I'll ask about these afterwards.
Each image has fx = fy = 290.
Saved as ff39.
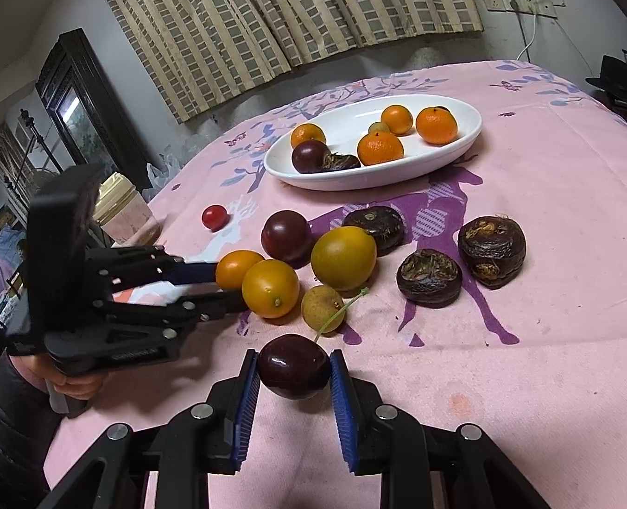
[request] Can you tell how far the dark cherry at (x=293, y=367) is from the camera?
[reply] 103 millimetres
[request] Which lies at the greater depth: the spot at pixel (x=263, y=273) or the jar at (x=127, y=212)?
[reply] The jar at (x=127, y=212)
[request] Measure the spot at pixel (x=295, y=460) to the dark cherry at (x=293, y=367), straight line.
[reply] 52 millimetres
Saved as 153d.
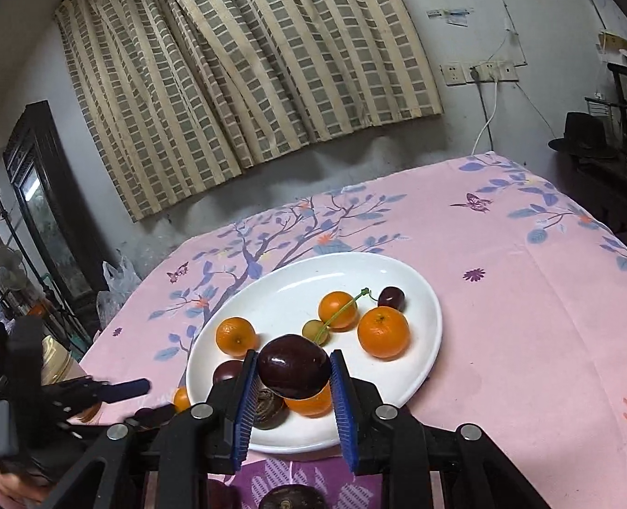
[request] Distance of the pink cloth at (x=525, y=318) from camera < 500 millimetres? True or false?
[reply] True
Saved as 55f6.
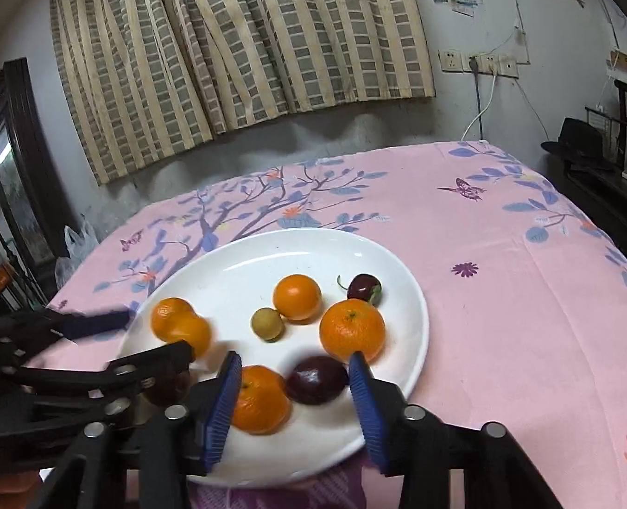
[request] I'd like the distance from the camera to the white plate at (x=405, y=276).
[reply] 215 millimetres
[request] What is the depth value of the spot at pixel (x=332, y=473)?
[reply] 127 millimetres
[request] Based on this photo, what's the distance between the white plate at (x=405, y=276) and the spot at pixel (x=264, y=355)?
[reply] 125 millimetres
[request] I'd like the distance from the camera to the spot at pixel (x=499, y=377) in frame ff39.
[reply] 101 millimetres
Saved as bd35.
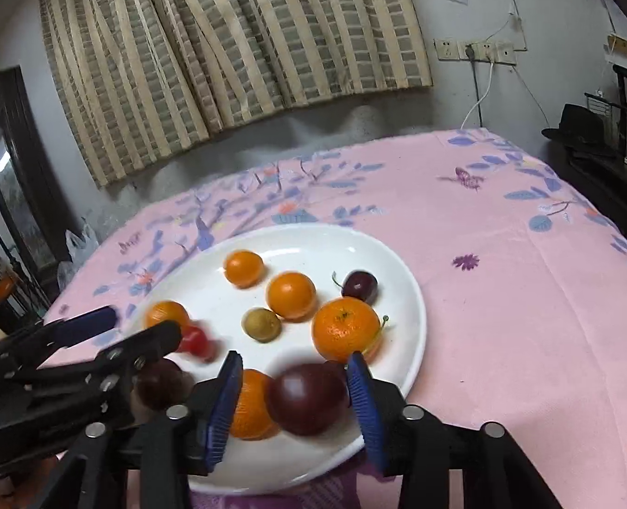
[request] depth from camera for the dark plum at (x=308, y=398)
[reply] 127 millimetres
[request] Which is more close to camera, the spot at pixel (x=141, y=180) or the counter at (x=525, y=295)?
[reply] The counter at (x=525, y=295)
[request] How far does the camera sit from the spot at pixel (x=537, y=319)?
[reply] 159 millimetres
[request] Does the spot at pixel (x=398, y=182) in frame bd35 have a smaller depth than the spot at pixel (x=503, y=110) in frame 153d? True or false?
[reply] True
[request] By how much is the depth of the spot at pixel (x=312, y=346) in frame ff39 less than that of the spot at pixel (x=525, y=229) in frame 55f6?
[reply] 147 millimetres
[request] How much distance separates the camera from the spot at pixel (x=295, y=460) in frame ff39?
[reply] 107 millimetres
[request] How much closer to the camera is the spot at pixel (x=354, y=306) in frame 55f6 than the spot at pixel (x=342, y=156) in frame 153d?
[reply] 877 millimetres
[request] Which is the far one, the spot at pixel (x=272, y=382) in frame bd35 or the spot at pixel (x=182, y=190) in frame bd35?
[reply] The spot at pixel (x=182, y=190) in frame bd35
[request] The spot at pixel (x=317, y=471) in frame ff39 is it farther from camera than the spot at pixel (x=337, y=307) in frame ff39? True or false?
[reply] False
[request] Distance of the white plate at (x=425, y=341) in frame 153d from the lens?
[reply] 217 millimetres
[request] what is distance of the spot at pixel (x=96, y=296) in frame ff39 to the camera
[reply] 144 millimetres
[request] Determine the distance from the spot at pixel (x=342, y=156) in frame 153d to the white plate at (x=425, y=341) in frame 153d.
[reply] 958 millimetres
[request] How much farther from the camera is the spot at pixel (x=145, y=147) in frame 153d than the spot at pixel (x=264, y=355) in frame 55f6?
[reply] 835 millimetres
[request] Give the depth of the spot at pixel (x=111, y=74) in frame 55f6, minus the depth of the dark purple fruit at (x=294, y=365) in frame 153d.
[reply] 682 millimetres
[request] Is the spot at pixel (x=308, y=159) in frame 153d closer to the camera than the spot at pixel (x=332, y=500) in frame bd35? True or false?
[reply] False
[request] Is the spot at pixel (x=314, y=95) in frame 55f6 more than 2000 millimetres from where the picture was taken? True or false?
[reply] False
